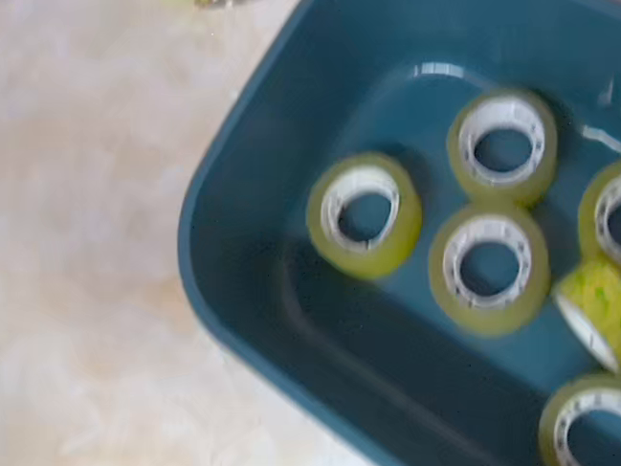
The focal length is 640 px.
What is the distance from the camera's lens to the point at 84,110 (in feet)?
1.265

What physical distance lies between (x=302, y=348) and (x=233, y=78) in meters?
0.147

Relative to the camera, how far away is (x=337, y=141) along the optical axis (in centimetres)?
30.6

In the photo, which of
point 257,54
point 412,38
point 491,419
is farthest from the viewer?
point 257,54

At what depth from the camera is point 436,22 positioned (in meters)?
0.278

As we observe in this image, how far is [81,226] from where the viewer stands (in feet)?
1.183

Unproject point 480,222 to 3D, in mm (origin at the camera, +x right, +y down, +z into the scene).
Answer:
(71, -3, 262)

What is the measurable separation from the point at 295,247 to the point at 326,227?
2.1 cm

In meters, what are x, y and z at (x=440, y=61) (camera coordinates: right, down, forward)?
(0.061, -0.071, 0.300)

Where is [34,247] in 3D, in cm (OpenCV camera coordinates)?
(-14.7, 1.0, 36.8)

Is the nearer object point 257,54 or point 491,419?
point 491,419

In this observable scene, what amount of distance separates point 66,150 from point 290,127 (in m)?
0.159

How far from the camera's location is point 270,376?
22.3 centimetres

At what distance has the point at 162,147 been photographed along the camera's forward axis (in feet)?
1.176

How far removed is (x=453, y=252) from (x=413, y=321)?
0.034 m

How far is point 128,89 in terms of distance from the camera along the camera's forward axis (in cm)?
37.9

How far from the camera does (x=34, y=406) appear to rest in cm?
33.5

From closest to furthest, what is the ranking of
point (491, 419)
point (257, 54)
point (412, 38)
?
point (491, 419), point (412, 38), point (257, 54)

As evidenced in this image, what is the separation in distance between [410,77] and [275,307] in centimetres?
11.8

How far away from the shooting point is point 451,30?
27.8 cm

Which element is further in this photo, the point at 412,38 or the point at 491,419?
the point at 412,38

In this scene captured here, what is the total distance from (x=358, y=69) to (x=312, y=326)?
0.109m

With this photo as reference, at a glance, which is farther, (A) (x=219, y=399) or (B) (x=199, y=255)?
(A) (x=219, y=399)
